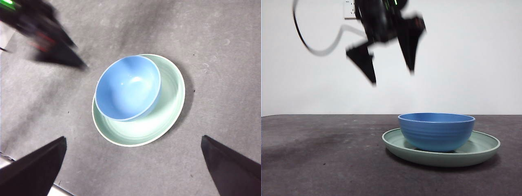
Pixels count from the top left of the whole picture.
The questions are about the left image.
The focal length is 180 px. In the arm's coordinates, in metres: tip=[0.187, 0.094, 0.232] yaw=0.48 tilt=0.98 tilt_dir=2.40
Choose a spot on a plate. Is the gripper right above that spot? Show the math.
Plate: at (171, 92)
Spot straight below the gripper: (194, 178)
Offset right in the picture ~ -0.018 m
Offset up in the picture ~ 0.157 m
Picture right, in the arm's axes = (cos(yaw), sin(yaw)) = (cos(0.48), sin(0.48)) = (0.887, 0.462)
Picture up, in the arm's axes = (-sin(yaw), cos(yaw)) = (-0.462, 0.887)
Move = offset right * picture right + offset up * picture up = -0.018 * (0.887, 0.462) + 0.157 * (-0.462, 0.887) = (-0.088, 0.131) m
Target = tip + move = (0.187, 0.094) + (-0.088, 0.131) = (0.099, 0.225) m
Distance to move = sqrt((-0.088)**2 + 0.131**2) = 0.158 m
Lined up (within 0.02 m)? 0.158 >= 0.02, so no
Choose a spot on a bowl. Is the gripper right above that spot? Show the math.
Bowl: at (127, 87)
Spot straight below the gripper: (194, 178)
Offset right in the picture ~ -0.112 m
Offset up in the picture ~ 0.188 m
Picture right, in the arm's axes = (cos(yaw), sin(yaw)) = (cos(0.48), sin(0.48)) = (0.887, 0.462)
Picture up, in the arm's axes = (-sin(yaw), cos(yaw)) = (-0.462, 0.887)
Move = offset right * picture right + offset up * picture up = -0.112 * (0.887, 0.462) + 0.188 * (-0.462, 0.887) = (-0.186, 0.115) m
Target = tip + move = (0.187, 0.094) + (-0.186, 0.115) = (0.001, 0.209) m
Distance to move = sqrt((-0.186)**2 + 0.115**2) = 0.219 m
Lined up (within 0.02 m)? 0.219 >= 0.02, so no
